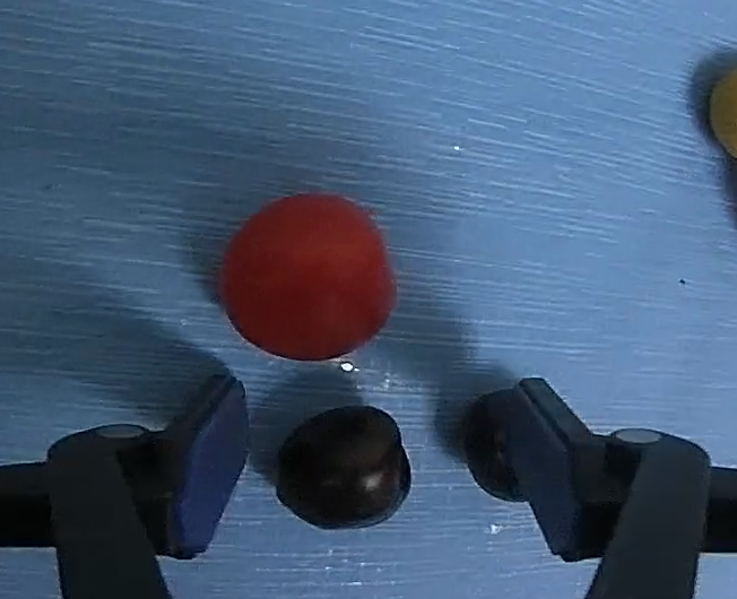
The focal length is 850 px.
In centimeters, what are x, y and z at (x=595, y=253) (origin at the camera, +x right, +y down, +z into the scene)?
(5.3, -1.0, 19.2)

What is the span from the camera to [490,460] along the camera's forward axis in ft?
0.602

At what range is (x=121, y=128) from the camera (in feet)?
0.503

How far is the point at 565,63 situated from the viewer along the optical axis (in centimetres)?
18.1

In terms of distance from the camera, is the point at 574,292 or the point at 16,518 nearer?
the point at 16,518

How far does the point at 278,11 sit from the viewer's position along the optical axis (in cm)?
15.8

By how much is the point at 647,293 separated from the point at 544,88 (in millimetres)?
58

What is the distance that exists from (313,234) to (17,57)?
0.216 feet

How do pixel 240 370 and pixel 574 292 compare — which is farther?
pixel 574 292

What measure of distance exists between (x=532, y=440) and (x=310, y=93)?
8.0cm

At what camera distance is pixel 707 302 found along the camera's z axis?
206mm

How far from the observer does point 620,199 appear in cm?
19.2

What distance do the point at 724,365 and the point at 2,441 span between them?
0.581 ft

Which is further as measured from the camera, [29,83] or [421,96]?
[421,96]

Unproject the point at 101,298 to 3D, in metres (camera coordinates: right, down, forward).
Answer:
(-0.052, 0.001, 0.157)

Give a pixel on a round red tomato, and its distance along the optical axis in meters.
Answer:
(306, 277), 0.148 meters

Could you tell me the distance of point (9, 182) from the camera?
0.148 m

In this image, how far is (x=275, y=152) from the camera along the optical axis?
0.163m
